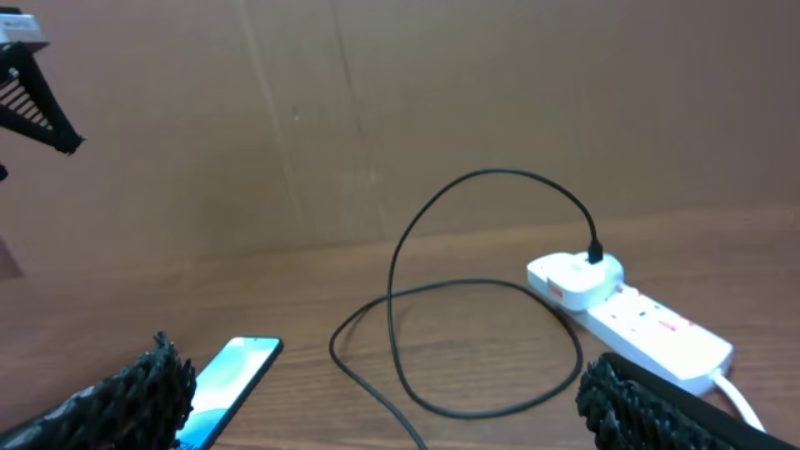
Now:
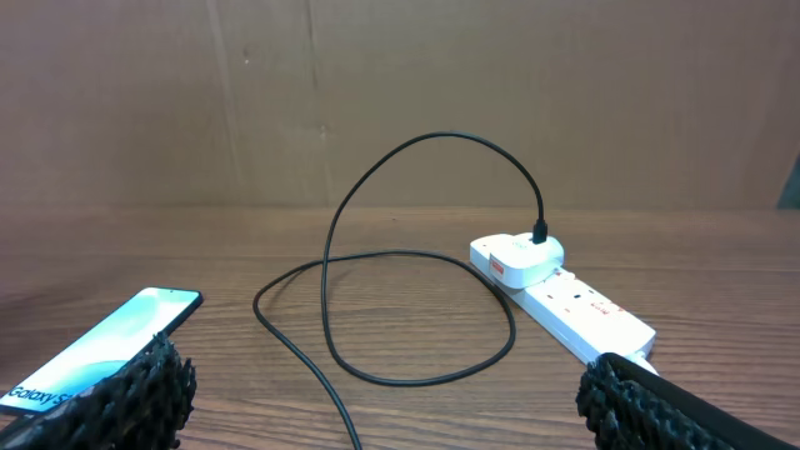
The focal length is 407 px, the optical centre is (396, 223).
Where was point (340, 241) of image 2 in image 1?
[401, 276]
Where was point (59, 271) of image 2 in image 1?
[160, 328]
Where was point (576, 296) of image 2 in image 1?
[642, 314]
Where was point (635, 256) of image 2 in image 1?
[704, 262]
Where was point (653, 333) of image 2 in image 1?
[729, 346]
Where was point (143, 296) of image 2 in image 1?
[231, 346]
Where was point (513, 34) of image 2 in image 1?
[544, 56]
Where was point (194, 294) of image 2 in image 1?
[275, 340]
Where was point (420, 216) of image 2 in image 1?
[474, 242]
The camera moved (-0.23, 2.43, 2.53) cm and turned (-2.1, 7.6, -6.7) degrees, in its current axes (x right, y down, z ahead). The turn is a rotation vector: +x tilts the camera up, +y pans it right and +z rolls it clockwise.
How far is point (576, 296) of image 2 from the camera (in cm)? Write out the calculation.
Same point in image 1: (642, 314)
Lens distortion: small
Corrected for the turn = (642, 314) rotated by (2.1, -7.6, 6.7) degrees = (562, 316)
Disparity in y = 316 - 296 = 20 px
Pixels from centre = 316 - 223 = 93 px
Depth = (focal length × move down - pixels from centre × move ahead) / disparity = (407 × 2.43 - 93 × 2.53) / 20 = (989.01 - 235.29) / 20 = 753.72 / 20 = 37.7 cm
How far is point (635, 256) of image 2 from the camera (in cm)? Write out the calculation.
Same point in image 1: (704, 262)
Lens distortion: small
Corrected for the turn = (704, 262) rotated by (2.1, -7.6, 6.7) degrees = (620, 274)
Disparity in y = 274 - 256 = 18 px
Pixels from centre = 274 - 223 = 51 px
Depth = (focal length × move down - pixels from centre × move ahead) / disparity = (407 × 2.43 - 51 × 2.53) / 18 = (989.01 - 129.03) / 18 = 859.98 / 18 = 47.8 cm
